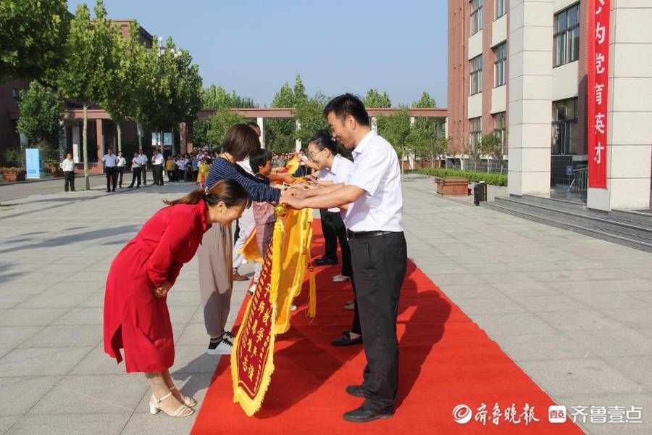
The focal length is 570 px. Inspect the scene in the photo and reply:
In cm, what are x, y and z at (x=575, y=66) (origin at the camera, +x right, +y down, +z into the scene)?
(922, -558, 2122)

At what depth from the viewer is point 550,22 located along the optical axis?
14562mm

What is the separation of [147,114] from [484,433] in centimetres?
3550

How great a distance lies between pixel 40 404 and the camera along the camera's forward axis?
3.71 m

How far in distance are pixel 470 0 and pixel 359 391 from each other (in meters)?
35.5

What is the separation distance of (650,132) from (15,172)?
35344 mm

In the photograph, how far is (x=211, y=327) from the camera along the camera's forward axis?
15.0 ft

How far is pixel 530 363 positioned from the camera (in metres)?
4.30

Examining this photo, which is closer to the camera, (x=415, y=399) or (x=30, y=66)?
(x=415, y=399)

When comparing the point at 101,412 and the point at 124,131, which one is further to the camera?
the point at 124,131

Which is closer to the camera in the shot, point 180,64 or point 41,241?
point 41,241

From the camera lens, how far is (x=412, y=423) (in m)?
3.38

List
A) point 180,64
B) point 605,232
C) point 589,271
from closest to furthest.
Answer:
point 589,271, point 605,232, point 180,64

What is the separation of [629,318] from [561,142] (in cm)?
1858

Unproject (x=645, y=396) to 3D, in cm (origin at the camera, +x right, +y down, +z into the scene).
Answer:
(206, 115, 370)

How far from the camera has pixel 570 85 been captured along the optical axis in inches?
852

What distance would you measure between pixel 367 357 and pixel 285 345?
58.6 inches

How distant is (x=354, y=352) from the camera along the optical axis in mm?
4641

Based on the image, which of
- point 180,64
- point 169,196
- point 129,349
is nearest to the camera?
point 129,349

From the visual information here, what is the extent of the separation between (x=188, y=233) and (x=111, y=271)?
0.53 meters

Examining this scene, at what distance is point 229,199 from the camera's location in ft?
10.9

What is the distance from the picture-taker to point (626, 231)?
950 centimetres

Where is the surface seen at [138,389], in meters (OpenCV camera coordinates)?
(-1.29, 1.18, 3.94)
